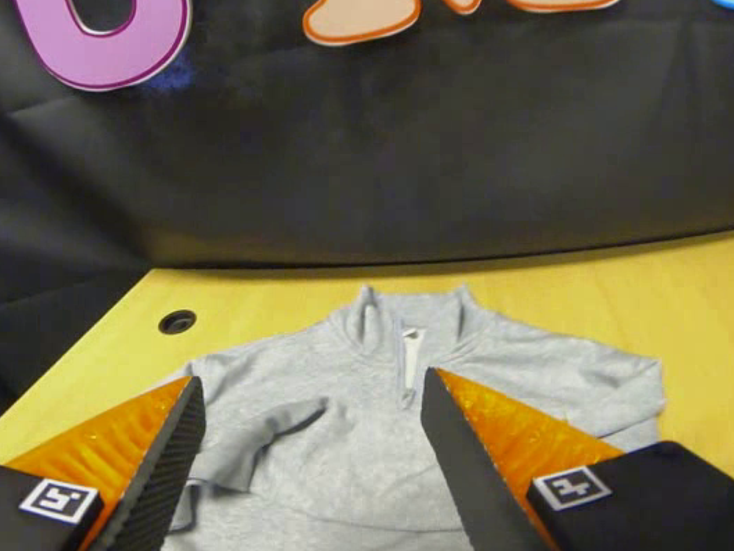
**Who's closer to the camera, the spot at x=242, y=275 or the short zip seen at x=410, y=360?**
short zip seen at x=410, y=360

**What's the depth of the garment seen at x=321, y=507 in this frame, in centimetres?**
30.9

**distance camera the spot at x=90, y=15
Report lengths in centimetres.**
35.7

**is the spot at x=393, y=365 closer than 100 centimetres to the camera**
Yes

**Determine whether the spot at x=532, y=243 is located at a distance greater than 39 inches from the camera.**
No

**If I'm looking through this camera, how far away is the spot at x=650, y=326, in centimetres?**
42.6

